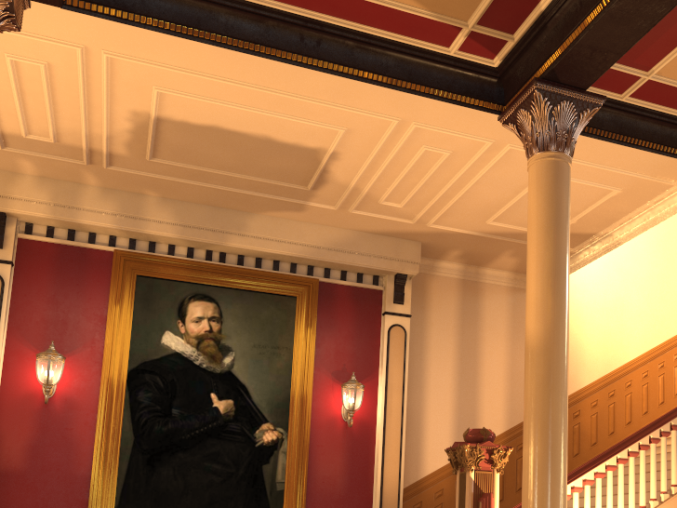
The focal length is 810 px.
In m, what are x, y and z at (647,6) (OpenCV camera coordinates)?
(2.09, -1.68, 5.77)

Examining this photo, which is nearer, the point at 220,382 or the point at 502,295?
the point at 220,382

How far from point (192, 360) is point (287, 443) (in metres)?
1.57

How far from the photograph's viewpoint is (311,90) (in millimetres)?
7974

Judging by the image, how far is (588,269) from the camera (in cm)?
1263

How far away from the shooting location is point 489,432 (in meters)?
7.14

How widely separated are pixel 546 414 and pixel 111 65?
4.91 metres

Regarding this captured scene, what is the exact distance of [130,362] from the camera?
1012cm

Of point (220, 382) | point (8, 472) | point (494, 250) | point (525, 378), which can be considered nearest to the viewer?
point (525, 378)

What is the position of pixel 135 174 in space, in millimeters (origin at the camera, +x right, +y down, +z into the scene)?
(-2292, -843, 9947)

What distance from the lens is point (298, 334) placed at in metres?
10.8

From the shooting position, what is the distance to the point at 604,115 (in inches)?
294

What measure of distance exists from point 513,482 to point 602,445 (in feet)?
5.40

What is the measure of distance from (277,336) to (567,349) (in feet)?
17.0

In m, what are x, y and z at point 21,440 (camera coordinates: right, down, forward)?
(-3.58, 2.14, 9.54)

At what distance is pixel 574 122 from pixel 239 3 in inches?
108

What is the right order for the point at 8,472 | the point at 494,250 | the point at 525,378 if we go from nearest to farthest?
the point at 525,378 → the point at 8,472 → the point at 494,250

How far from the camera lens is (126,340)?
10.2m

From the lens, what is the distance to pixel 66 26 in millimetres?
7419

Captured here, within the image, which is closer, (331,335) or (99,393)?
(99,393)

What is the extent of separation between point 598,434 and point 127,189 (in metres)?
7.41

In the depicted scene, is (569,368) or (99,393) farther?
(569,368)

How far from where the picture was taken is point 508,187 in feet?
31.2
